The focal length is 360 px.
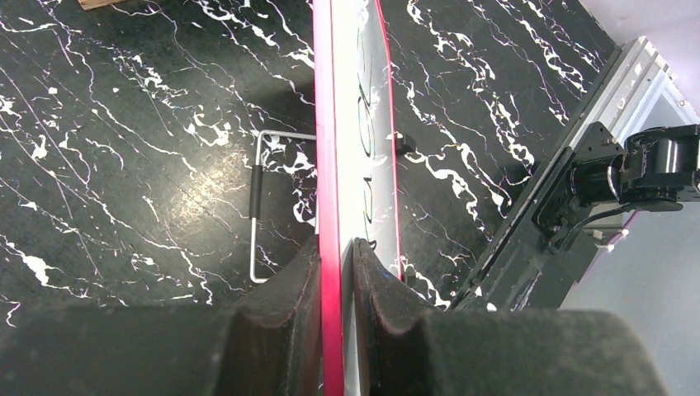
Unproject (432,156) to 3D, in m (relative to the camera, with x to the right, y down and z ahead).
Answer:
(0.108, -0.055, 0.432)

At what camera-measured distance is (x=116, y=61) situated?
330 millimetres

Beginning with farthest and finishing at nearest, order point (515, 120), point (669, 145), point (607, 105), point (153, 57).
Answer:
point (607, 105) → point (515, 120) → point (669, 145) → point (153, 57)

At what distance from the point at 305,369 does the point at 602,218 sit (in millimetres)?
581

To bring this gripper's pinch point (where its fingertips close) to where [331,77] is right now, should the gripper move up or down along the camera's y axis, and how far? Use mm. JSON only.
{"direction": "up", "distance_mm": 59}

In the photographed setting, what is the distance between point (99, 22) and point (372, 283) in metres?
0.38

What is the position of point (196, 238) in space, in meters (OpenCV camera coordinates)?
(-0.140, 0.035, 0.339)

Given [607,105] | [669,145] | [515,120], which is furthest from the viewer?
[607,105]

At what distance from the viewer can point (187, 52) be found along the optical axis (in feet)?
1.15

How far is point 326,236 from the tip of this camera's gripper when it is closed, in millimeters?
36

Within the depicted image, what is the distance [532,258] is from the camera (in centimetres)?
46.7

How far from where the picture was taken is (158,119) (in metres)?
0.34

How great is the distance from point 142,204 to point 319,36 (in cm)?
27.7

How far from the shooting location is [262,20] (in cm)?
37.9

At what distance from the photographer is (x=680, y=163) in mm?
362

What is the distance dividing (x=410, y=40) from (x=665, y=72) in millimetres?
481

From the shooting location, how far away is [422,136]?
0.43 meters

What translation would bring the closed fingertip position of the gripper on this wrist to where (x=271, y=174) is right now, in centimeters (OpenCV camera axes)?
(-7.1, -4.6, 21.8)

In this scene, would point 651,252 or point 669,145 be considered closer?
point 669,145

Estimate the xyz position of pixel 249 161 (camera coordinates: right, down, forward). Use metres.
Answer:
(-0.095, -0.041, 0.361)

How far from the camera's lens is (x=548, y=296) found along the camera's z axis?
469 millimetres

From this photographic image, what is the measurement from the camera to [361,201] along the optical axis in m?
0.16

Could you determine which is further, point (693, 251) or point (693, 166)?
point (693, 251)

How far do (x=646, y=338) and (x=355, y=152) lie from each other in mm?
626

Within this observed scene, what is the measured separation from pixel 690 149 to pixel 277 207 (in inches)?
16.74

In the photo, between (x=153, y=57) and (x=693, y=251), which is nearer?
(x=153, y=57)

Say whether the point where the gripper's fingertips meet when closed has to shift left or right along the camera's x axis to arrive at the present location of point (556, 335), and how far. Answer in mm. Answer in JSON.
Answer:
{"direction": "right", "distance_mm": 22}
